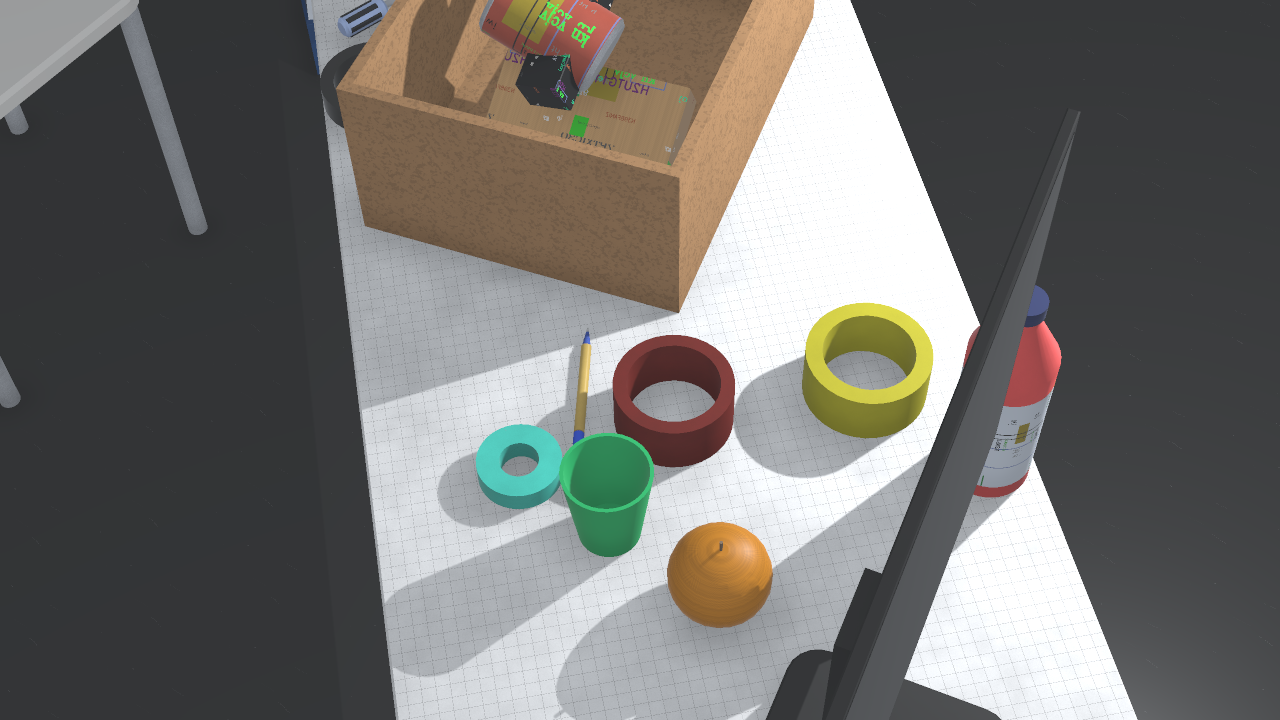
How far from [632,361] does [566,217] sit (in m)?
0.140

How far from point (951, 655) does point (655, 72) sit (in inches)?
26.07

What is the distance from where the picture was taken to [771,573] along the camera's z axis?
1.289m

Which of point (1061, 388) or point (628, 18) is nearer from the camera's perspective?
point (628, 18)

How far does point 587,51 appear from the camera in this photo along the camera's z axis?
4.904ft

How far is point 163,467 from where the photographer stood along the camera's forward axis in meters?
2.336

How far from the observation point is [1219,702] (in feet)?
6.914

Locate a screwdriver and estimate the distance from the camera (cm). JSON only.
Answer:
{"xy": [363, 17], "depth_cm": 170.5}

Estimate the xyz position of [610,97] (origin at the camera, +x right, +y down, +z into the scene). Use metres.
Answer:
(-0.027, -0.236, 1.561)

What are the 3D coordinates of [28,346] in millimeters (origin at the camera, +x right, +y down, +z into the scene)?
(-869, -19, 2464)

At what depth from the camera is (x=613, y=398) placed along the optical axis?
139.8cm

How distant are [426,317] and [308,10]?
1.393m

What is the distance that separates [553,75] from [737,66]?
162 millimetres

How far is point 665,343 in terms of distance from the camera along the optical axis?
4.650 feet

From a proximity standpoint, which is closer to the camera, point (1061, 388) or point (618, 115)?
point (618, 115)

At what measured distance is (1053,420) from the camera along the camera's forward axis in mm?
2363

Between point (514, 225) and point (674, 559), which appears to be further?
point (514, 225)

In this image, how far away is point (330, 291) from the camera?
2518 millimetres
